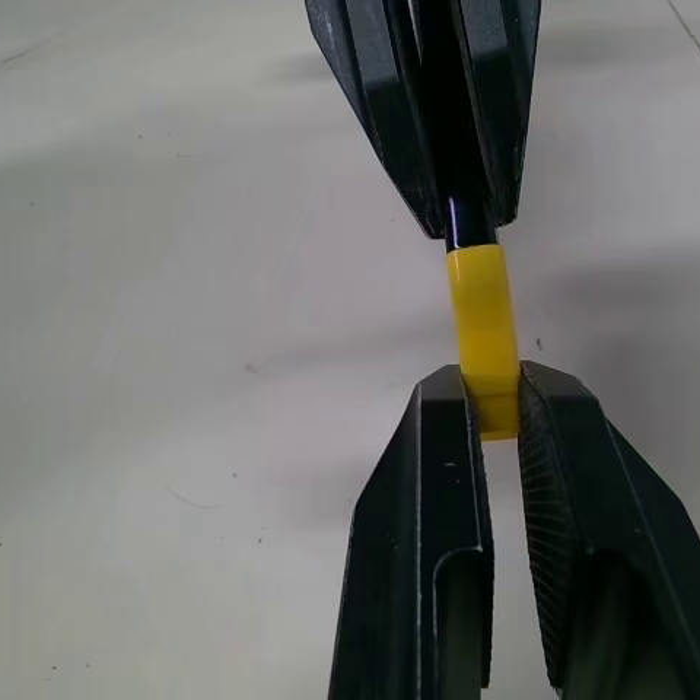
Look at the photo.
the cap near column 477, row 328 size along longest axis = 3.1 cm
